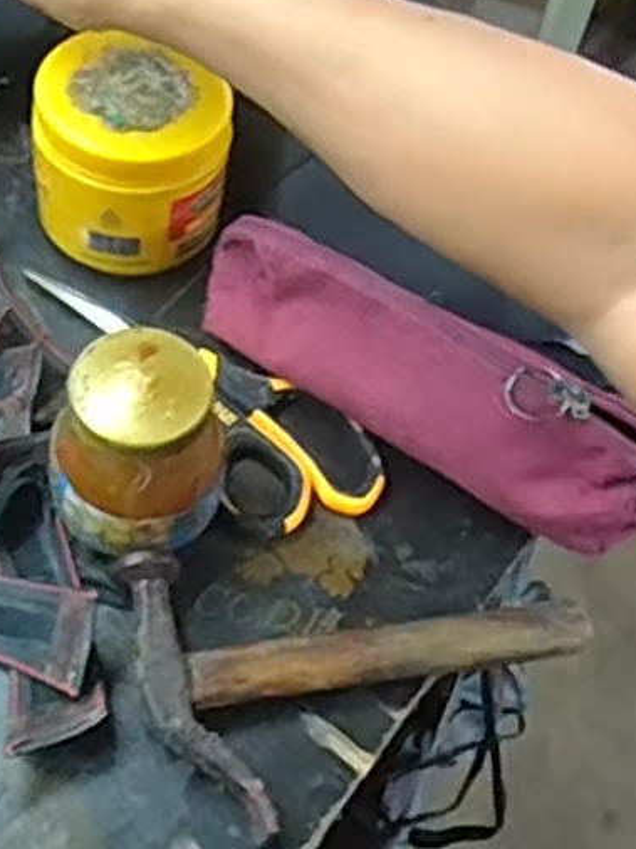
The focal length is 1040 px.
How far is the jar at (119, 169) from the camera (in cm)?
52.6
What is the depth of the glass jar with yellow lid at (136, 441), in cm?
42.0
